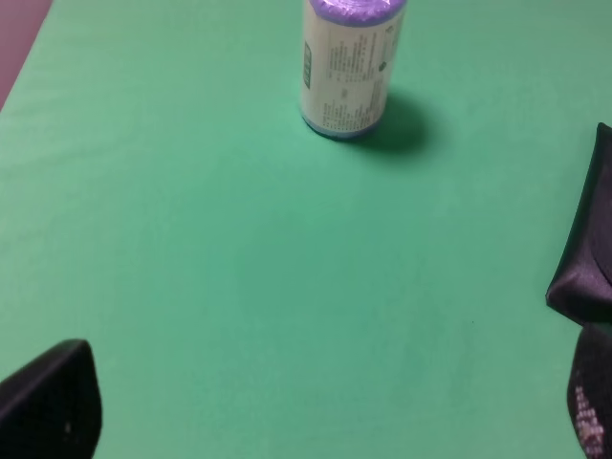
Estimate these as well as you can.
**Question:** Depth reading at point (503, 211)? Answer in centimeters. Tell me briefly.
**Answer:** Depth: 40.7 centimeters.

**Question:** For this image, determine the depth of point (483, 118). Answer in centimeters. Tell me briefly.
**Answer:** Maybe 45.0 centimeters.

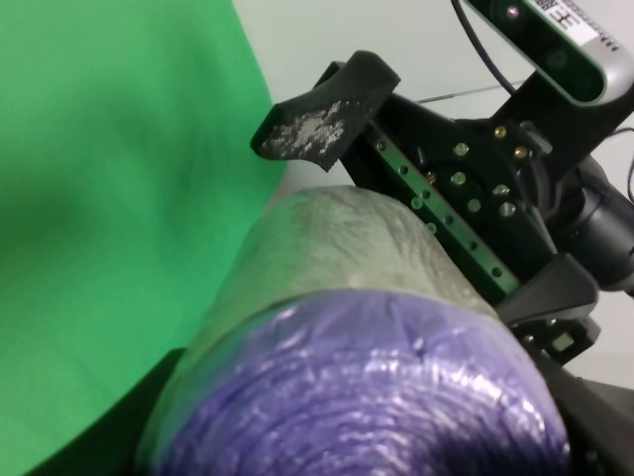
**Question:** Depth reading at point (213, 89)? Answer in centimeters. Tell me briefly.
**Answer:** Depth: 61.9 centimeters.

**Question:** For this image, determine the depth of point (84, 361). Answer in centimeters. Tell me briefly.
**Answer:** Maybe 43.0 centimeters.

